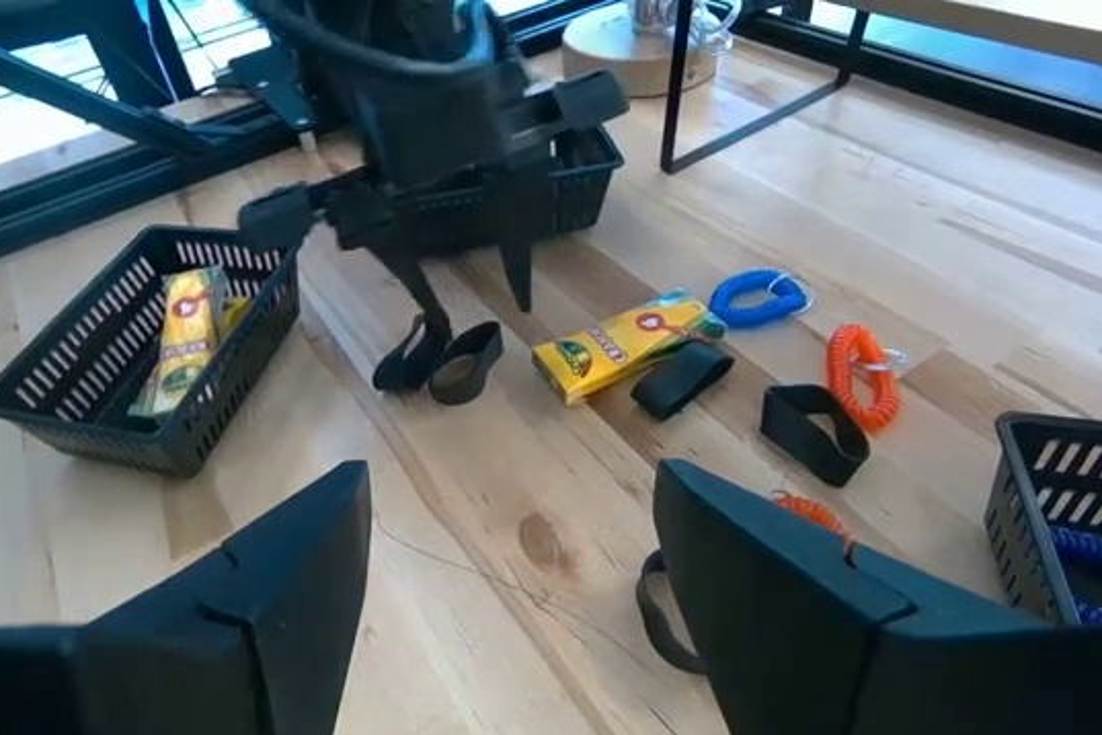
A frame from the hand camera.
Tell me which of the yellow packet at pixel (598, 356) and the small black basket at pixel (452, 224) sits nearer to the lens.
the yellow packet
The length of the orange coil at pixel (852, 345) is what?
5.1 cm
